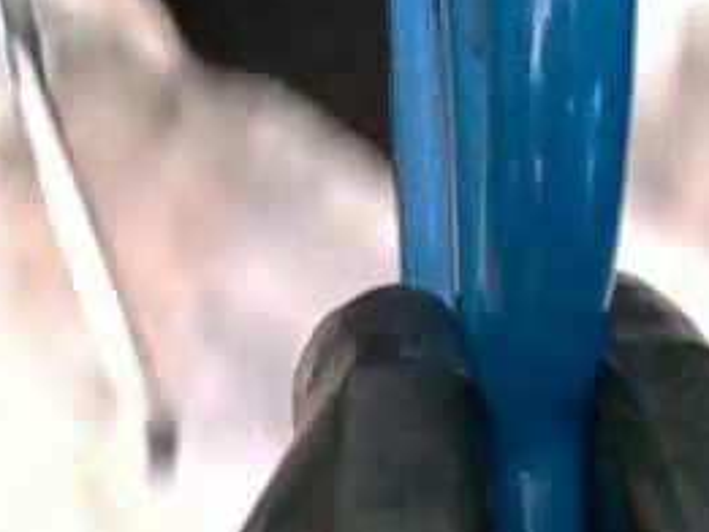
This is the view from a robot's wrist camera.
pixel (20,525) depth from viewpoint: 94.7 centimeters.
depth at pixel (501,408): 7.2 centimeters.
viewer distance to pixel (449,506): 6.4 centimeters.
